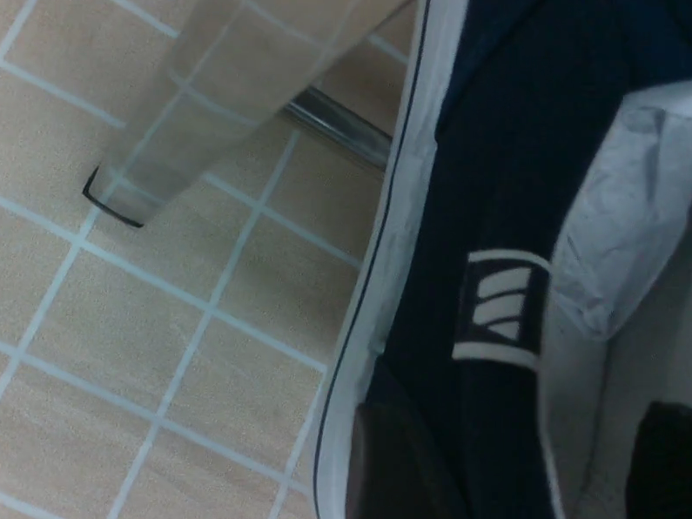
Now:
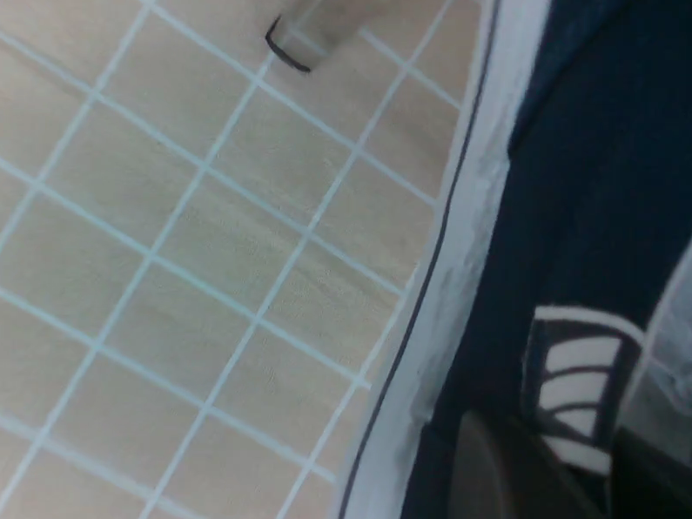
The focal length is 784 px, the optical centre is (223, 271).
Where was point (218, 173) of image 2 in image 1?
[37, 361]
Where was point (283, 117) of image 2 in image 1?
[114, 283]
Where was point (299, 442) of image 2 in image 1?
out of view
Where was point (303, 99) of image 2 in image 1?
[138, 259]
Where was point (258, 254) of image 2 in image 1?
[98, 456]
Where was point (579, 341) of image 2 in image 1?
moved
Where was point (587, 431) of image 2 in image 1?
on the gripper
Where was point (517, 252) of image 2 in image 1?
moved
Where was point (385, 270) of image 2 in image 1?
[258, 452]
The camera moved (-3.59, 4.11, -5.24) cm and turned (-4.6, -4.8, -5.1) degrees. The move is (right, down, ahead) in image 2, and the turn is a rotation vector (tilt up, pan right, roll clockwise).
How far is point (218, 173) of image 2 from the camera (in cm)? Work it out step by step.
Match in image 1: (37, 361)
Lens distortion: small
Without the rotation = (37, 361) rotated by (4.6, 4.8, 5.1) degrees = (102, 283)
Shift in x = 102 - 218 = -116 px
Pixels from centre = 102 - 223 = -121 px
Depth = (focal length * move right - pixels from centre * move ahead) / shift = (784 * (-3.59) - (-121) * (-5.24)) / (-116) = (-2814.56 - 634.04) / (-116) = -3448.6 / (-116) = 29.7 cm
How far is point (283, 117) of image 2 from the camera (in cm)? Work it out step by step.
Match in image 1: (114, 283)
Lens distortion: small
Without the rotation = (114, 283) rotated by (4.6, 4.8, 5.1) degrees = (182, 213)
Shift in x = 182 - 283 = -101 px
Pixels from centre = 182 - 223 = -41 px
Depth = (focal length * move right - pixels from centre * move ahead) / shift = (784 * (-3.59) - (-41) * (-5.24)) / (-101) = (-2814.56 - 214.84) / (-101) = -3029.4 / (-101) = 30.0 cm
